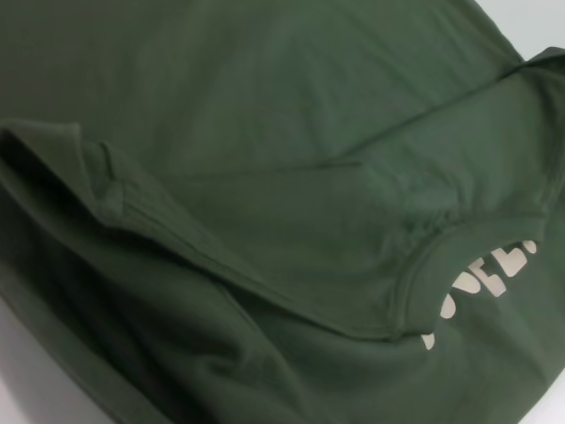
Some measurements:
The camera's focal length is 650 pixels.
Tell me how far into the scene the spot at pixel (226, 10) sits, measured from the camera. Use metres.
About 0.382 m
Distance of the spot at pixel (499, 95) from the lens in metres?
About 0.508 m
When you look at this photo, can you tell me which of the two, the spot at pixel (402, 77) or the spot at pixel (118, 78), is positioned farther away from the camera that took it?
The spot at pixel (402, 77)
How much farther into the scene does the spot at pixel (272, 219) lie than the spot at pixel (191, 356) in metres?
About 0.066 m
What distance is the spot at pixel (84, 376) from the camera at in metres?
About 0.228 m
